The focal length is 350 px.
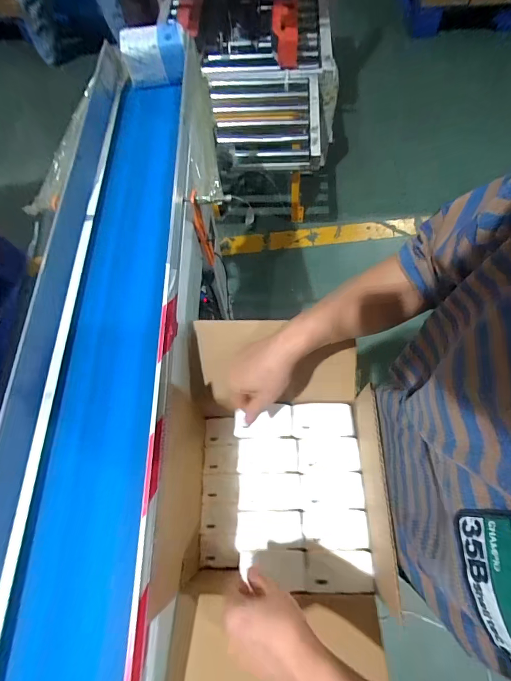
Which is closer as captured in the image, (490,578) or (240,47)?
(490,578)

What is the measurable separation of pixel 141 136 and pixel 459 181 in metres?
1.56

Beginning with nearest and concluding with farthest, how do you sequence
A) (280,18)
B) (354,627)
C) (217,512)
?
(354,627)
(217,512)
(280,18)

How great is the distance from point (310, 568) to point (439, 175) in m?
1.77

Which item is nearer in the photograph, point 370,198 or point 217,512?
point 217,512

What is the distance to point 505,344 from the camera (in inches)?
9.34

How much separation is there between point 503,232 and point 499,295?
4.7 centimetres

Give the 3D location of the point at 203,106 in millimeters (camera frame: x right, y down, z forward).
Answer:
(-95, -436, 672)

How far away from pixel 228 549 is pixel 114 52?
0.92 m

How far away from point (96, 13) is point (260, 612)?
2.46 metres

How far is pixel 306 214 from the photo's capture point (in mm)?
1733

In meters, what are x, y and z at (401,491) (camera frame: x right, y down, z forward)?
(0.174, 0.180, 0.409)

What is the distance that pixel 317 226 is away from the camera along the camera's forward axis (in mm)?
1667

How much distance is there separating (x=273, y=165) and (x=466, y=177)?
3.659 ft

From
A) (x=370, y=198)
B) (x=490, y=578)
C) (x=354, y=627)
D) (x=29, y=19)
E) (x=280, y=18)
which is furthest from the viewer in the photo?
(x=29, y=19)

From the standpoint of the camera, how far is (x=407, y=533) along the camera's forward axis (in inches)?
15.02

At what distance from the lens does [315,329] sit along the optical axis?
0.39 m

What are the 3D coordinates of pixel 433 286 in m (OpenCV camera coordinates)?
(0.190, -0.057, 0.370)

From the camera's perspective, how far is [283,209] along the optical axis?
1.68m

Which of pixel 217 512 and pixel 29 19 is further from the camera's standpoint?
pixel 29 19

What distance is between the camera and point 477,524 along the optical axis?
23.7cm

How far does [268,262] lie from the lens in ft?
5.03

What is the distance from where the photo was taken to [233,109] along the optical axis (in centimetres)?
124.4
